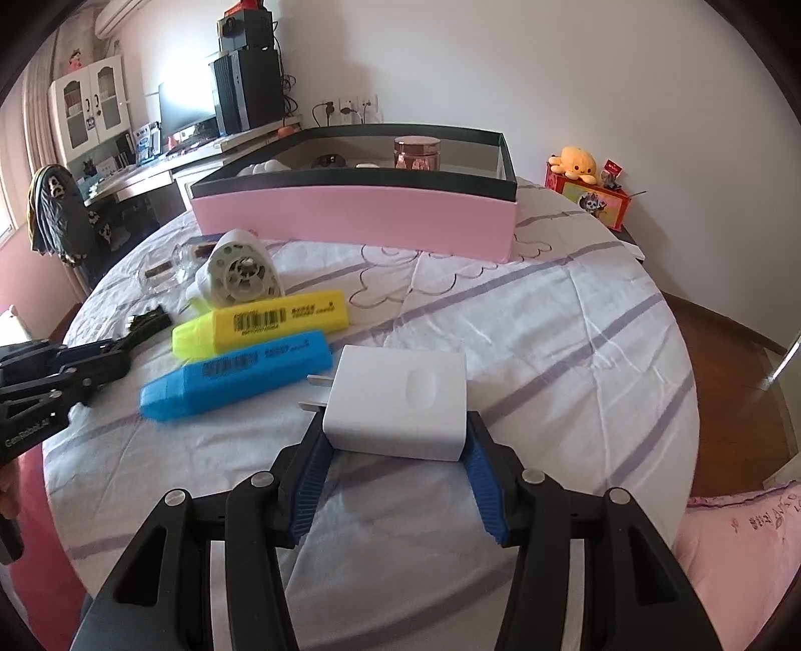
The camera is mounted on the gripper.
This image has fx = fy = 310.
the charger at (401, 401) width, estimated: 4.9 centimeters.
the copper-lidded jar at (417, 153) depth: 24.9 centimeters.
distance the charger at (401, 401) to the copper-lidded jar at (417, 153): 24.4 centimeters.
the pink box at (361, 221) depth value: 20.5 centimeters.
